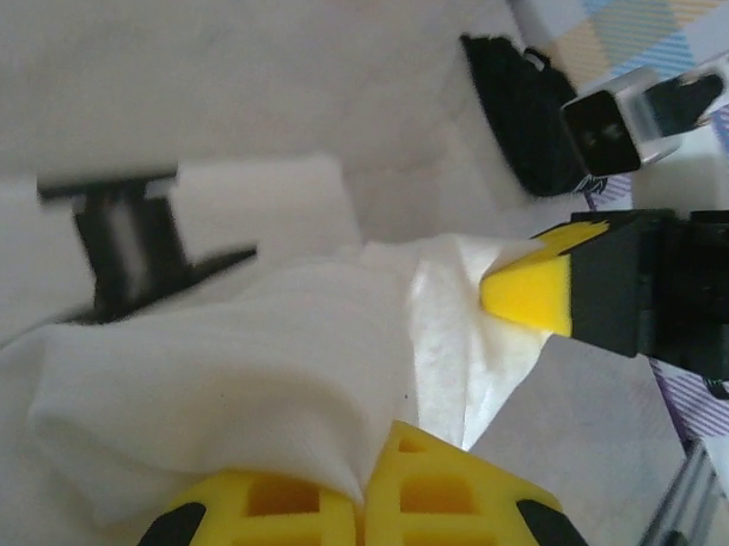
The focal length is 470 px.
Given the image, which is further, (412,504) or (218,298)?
(218,298)

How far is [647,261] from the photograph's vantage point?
20.2 cm

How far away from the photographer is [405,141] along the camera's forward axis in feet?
1.247

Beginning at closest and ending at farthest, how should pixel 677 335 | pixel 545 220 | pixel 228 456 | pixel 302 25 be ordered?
pixel 228 456, pixel 677 335, pixel 302 25, pixel 545 220

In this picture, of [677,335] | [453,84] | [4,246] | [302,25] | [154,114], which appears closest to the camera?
[4,246]

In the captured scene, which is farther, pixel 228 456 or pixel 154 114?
pixel 154 114

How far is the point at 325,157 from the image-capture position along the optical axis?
30.8 centimetres

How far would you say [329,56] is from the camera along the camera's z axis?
34.6 cm

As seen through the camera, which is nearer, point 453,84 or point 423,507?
point 423,507

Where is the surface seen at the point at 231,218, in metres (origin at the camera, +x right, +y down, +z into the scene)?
(-0.069, -0.029, 0.242)

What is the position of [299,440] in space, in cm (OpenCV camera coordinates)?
(-0.9, 2.3, 6.4)

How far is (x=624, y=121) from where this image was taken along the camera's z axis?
216 mm

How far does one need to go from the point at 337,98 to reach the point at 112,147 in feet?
0.566

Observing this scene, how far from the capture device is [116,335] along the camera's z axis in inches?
2.89

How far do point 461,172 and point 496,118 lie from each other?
0.377 feet

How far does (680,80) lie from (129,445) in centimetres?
24.3

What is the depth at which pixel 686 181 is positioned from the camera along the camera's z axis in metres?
0.212

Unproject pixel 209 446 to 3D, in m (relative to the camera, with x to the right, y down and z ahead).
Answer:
(-0.022, 0.025, 0.066)

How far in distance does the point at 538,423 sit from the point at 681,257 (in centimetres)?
22.2

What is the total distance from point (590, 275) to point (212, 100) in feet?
0.697

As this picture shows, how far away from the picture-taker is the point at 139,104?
22.7 cm

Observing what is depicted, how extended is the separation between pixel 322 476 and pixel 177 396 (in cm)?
2.3

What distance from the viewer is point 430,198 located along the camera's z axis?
0.379 m
